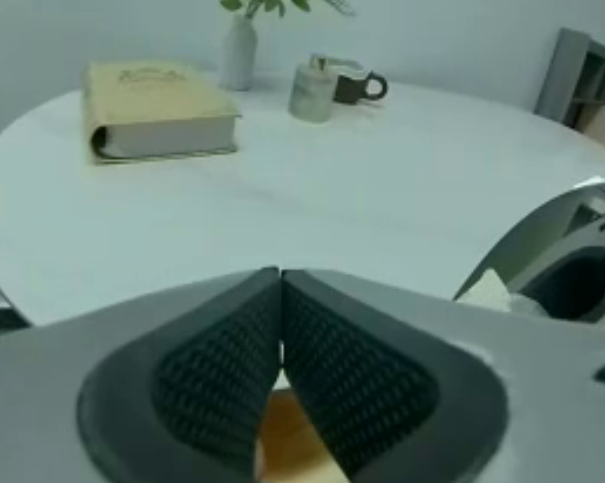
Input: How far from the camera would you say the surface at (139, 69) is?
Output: 41.9 cm.
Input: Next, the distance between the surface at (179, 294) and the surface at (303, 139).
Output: 39.5 cm.
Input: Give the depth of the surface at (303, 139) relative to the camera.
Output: 46.3 cm.
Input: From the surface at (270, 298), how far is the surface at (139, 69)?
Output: 45.0 cm.
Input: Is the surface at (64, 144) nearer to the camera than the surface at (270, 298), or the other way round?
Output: The surface at (270, 298).
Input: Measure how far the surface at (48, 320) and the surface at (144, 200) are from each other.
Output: 13.5 cm.
